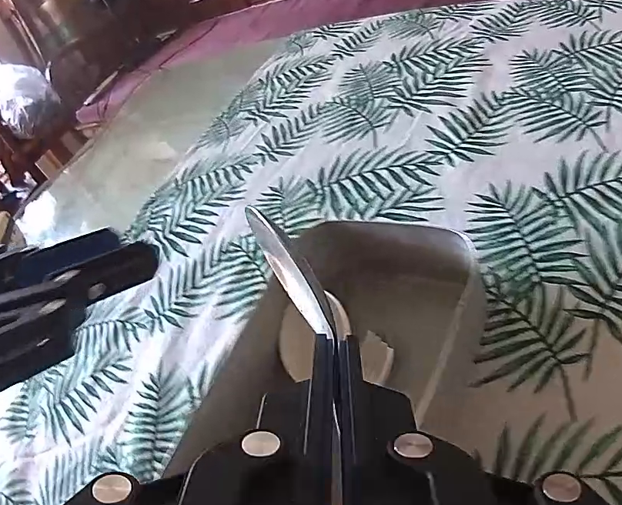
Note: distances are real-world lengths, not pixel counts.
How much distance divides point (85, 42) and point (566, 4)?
1690 millimetres

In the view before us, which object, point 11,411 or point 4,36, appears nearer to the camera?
point 11,411

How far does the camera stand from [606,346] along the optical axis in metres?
0.221

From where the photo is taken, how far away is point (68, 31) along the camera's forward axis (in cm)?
158.3

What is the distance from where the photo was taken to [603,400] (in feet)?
0.668

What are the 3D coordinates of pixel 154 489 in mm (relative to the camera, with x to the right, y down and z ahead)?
(-28, 42, 73)

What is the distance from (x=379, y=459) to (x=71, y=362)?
429 mm

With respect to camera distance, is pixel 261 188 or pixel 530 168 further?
pixel 261 188

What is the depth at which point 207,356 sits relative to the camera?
0.348 meters

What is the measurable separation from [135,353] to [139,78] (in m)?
1.244

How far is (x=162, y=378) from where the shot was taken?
0.352m

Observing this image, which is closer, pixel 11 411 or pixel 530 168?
pixel 530 168

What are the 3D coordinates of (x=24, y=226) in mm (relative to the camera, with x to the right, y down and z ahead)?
(-512, -41, 735)

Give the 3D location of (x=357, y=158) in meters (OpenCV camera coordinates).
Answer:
(0.042, -0.086, 0.427)

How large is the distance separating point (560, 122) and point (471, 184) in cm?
10.0

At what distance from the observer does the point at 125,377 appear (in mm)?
373

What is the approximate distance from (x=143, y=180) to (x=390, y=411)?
58.3cm

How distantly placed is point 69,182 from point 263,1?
105.0cm

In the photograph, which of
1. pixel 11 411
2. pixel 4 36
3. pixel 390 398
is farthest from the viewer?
pixel 4 36

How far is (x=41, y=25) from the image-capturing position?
1.563m

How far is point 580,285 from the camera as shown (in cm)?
25.1

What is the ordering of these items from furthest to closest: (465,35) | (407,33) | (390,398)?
(407,33), (465,35), (390,398)

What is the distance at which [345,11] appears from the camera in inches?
40.78
